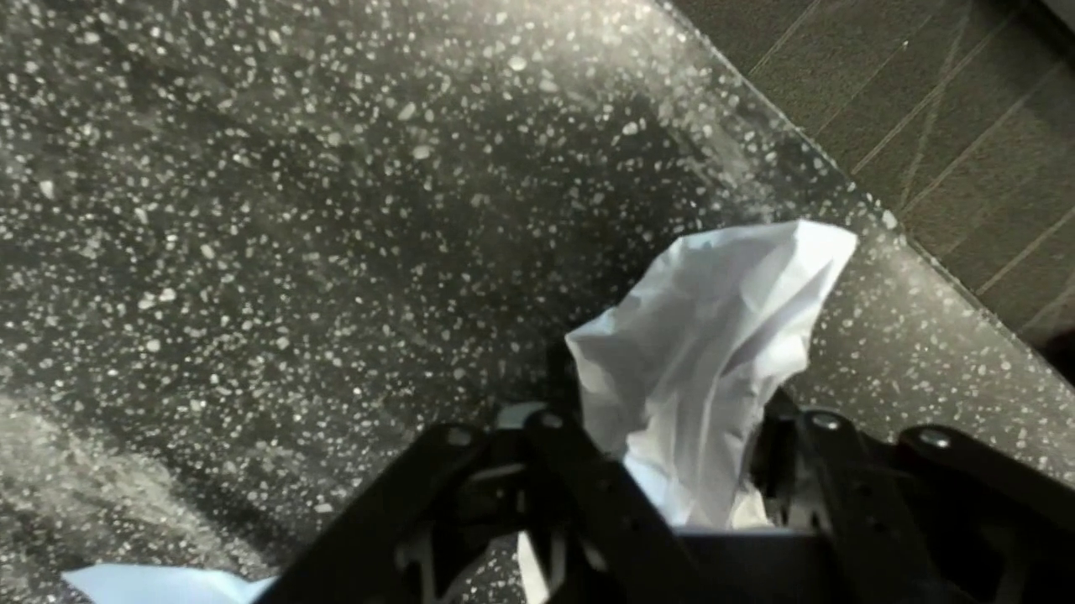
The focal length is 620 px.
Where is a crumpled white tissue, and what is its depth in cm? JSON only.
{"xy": [715, 326], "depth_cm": 14.9}
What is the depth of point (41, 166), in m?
0.162
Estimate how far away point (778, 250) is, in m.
0.143
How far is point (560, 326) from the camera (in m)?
0.169
